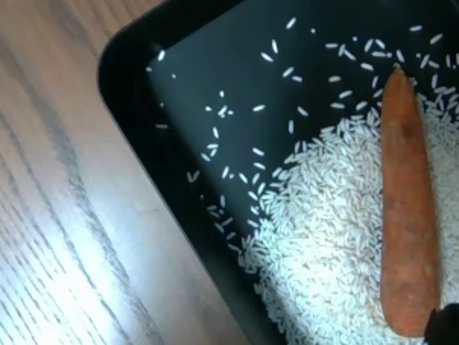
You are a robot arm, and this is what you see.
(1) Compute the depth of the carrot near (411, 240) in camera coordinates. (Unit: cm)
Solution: It's 23.2 cm away.
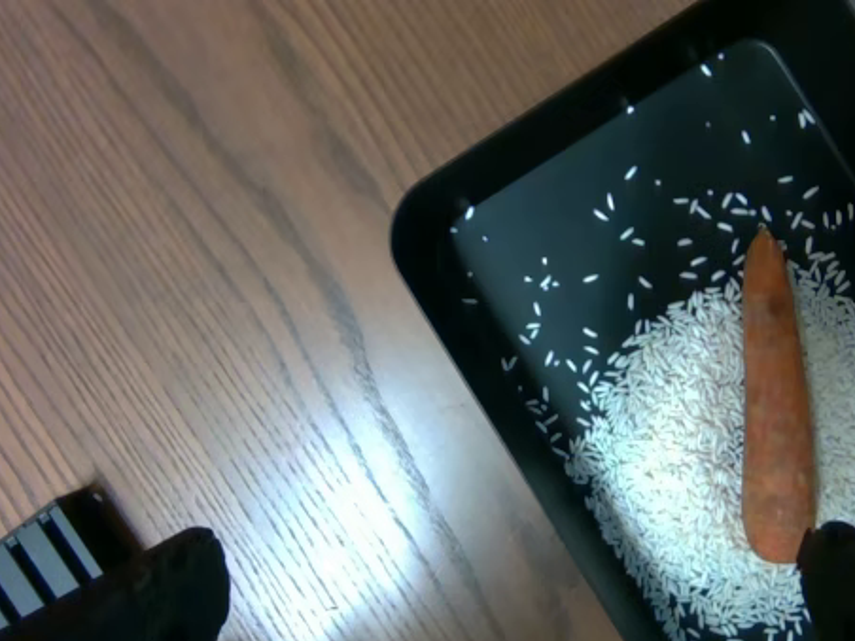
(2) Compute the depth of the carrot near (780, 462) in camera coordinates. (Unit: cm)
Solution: It's 23.2 cm away.
